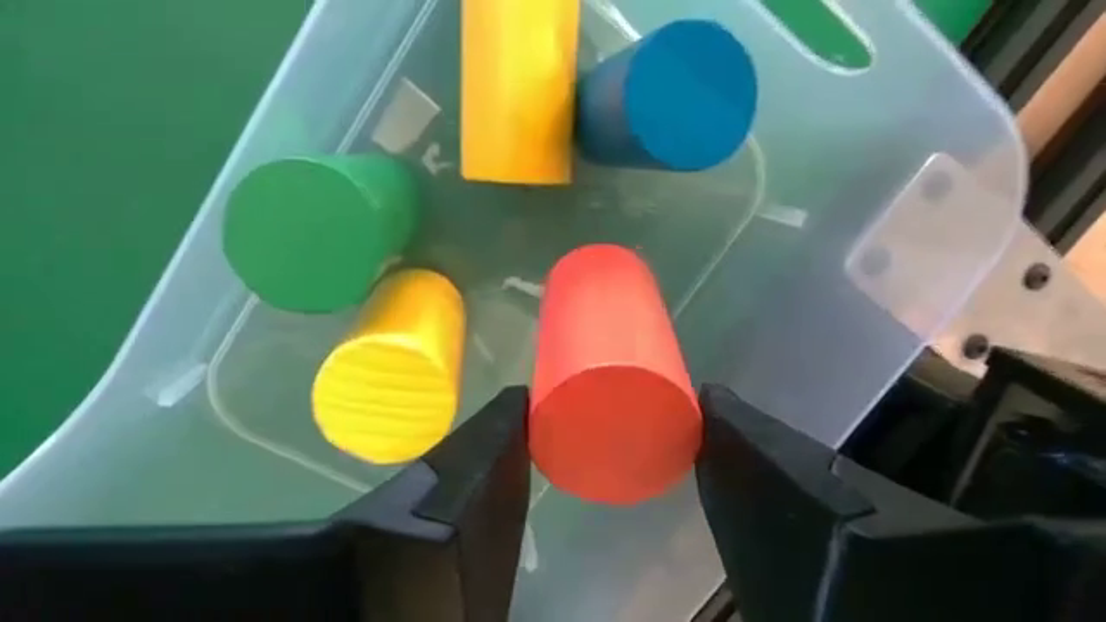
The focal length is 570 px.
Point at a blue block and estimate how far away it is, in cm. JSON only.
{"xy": [666, 97], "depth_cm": 11.9}
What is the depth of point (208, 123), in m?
0.161
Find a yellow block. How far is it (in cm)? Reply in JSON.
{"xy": [386, 391], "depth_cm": 12.6}
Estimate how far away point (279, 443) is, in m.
0.191
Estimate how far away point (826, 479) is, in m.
0.067
